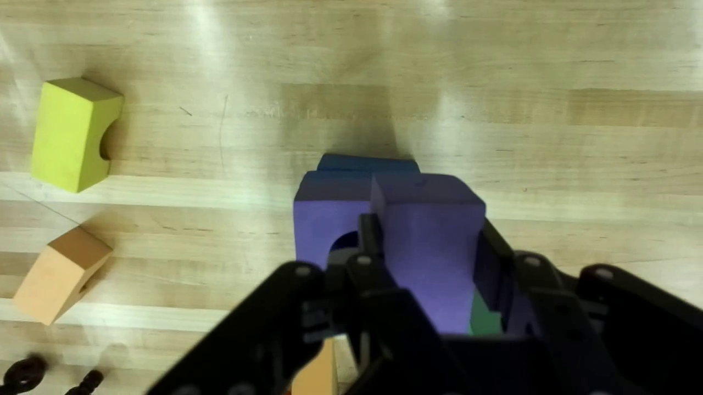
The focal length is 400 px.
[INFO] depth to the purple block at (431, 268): 0.16 m
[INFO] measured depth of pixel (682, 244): 0.33 m
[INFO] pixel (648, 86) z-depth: 0.29 m
